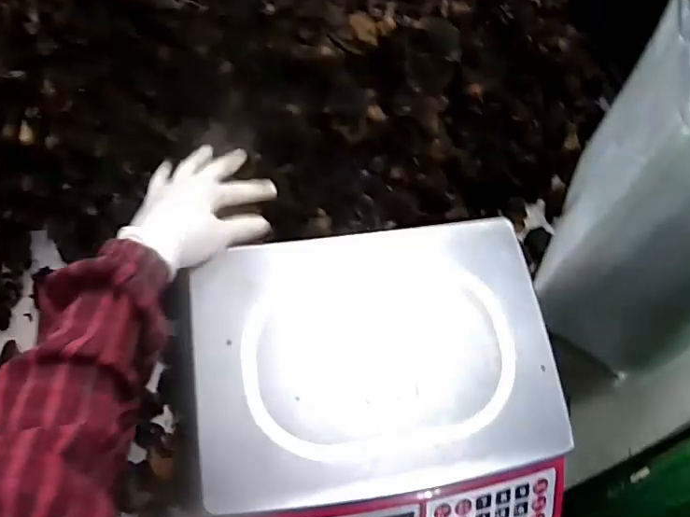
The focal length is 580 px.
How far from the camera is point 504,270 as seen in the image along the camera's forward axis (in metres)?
0.500

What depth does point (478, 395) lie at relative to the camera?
44.3cm

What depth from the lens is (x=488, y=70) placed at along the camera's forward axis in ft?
2.079

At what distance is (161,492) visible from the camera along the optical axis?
1.542 feet

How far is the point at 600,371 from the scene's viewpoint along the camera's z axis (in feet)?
1.918

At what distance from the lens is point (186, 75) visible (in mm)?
548

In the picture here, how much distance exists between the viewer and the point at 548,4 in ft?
2.388

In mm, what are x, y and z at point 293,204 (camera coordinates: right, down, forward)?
(-51, -54, 568)

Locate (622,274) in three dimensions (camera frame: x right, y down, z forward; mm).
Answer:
(247, 20, 466)

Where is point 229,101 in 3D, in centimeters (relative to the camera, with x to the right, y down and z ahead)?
(-11.2, -15.6, 54.4)

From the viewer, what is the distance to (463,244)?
1.665ft

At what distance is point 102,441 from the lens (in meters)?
0.321
